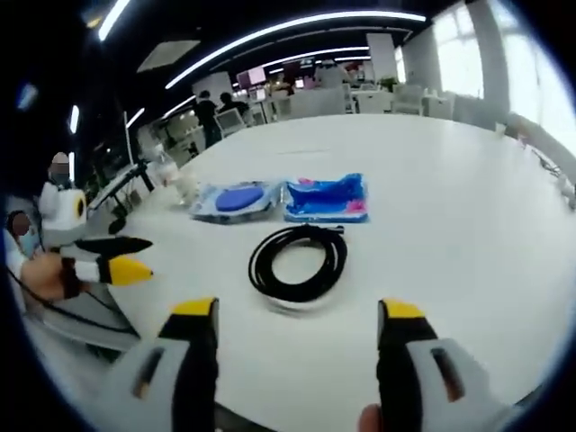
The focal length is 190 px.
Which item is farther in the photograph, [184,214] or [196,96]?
[196,96]

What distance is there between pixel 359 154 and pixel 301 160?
15.2cm

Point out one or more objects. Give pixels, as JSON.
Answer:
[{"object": "black cable", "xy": [298, 262]}]

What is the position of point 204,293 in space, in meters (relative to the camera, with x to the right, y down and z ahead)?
(-0.122, 0.100, 0.216)

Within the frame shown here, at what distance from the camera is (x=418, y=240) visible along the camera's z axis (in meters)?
0.209

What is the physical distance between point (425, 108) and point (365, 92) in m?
0.989

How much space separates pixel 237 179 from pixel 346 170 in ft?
0.923

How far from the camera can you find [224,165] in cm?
61.2

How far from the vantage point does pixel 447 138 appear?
1.552 ft

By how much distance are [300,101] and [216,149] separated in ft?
2.685

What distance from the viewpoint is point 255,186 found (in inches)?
15.87

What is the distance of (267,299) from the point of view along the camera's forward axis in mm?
198

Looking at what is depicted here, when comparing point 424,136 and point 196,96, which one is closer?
point 424,136

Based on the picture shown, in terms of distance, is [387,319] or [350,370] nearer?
[387,319]

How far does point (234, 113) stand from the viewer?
250.8cm

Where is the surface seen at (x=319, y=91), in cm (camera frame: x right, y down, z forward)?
(17.2, -95.8, 117.4)

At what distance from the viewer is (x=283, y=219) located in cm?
30.4

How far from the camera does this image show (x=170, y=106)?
3752mm
